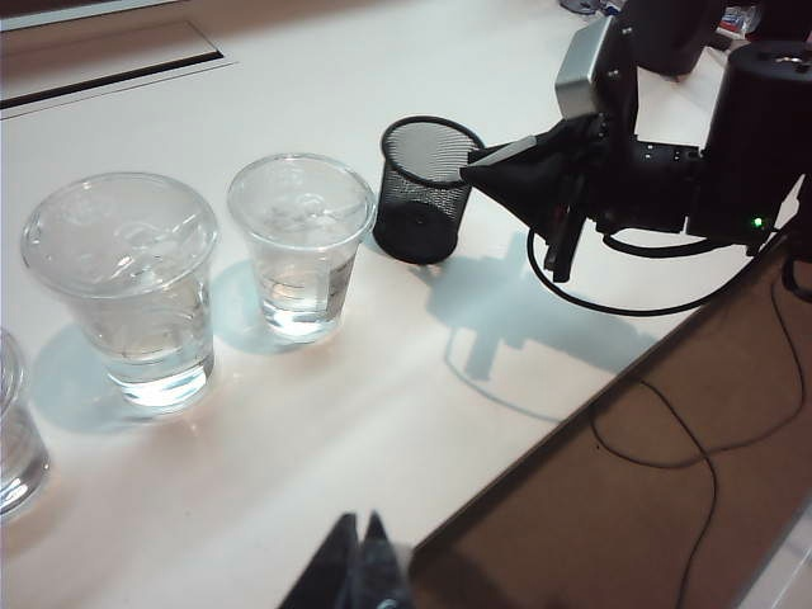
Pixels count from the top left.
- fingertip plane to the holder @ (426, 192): 39 cm.
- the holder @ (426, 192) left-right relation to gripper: Right.
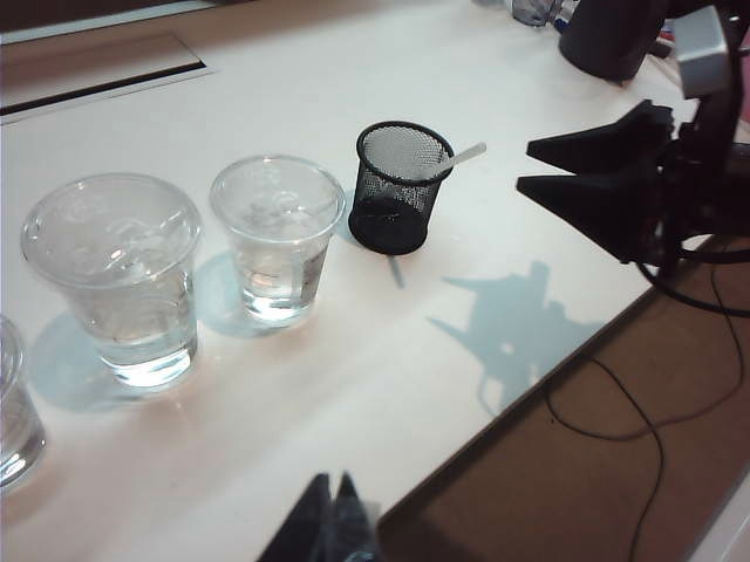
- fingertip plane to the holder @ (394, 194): 39 cm.
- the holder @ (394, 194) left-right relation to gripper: Right.
